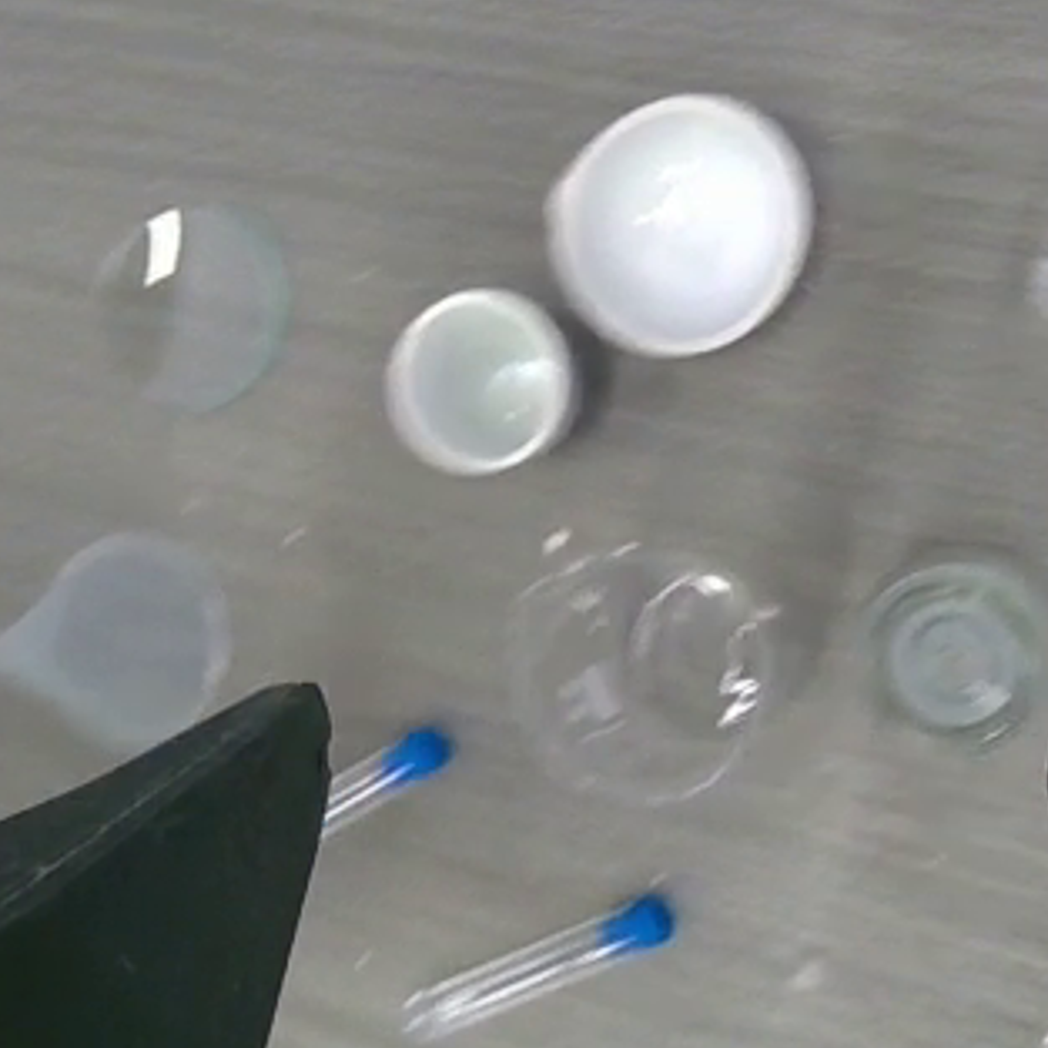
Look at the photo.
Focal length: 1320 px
Query: Looking at the white bowl near (684, 205), how wide is it?
Result: around 0.067 m
